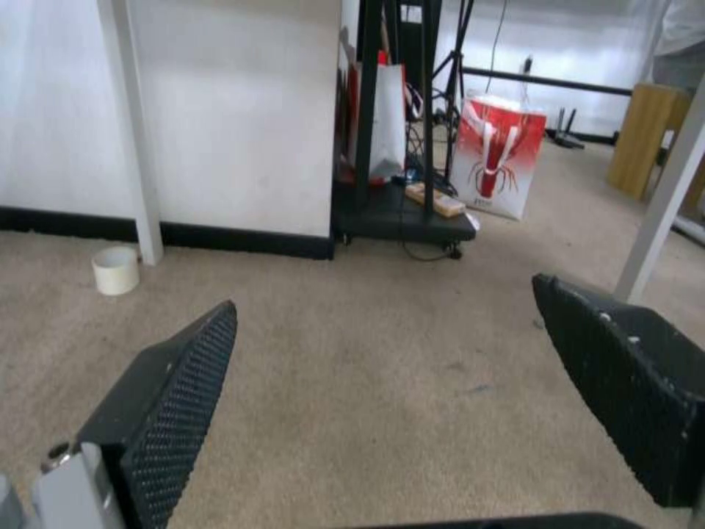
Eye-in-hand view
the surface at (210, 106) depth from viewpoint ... 82.0 centimeters.
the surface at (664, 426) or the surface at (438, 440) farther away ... The surface at (438, 440).
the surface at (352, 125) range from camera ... 111.8 centimeters.
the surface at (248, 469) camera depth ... 49.2 centimeters.
